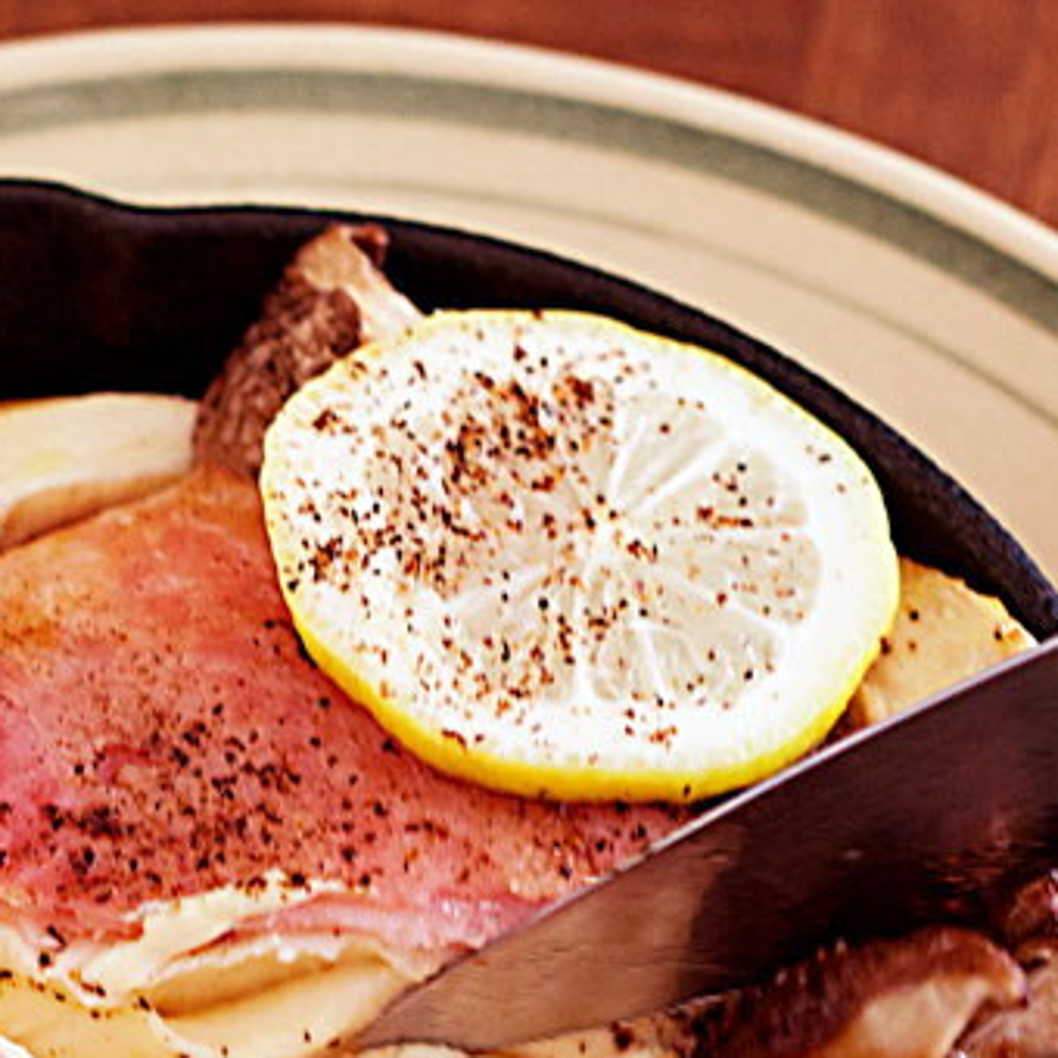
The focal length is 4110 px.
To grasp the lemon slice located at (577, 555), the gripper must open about 0.055 m.
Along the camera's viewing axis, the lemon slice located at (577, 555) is 0.360 m out.
